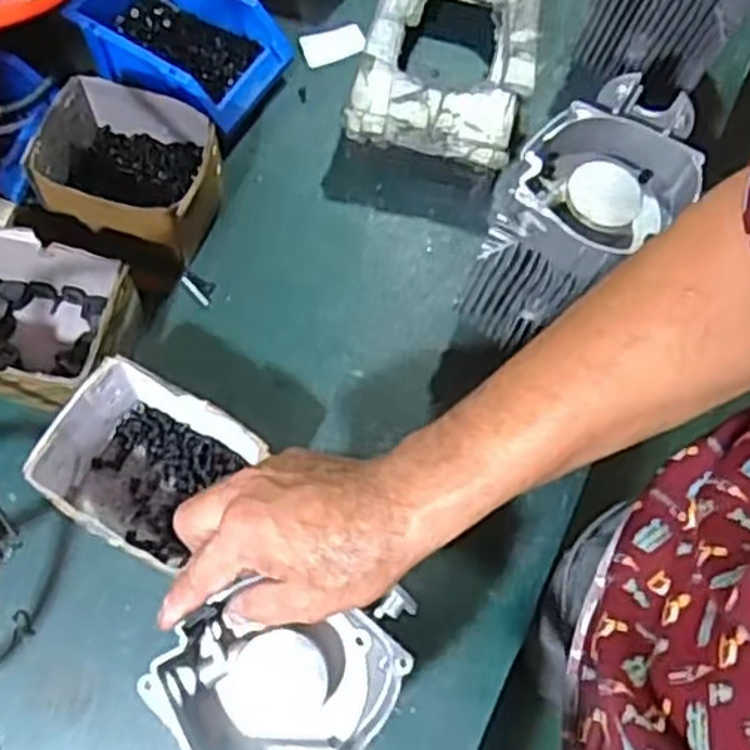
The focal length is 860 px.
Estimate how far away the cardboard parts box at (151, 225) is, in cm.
76.0
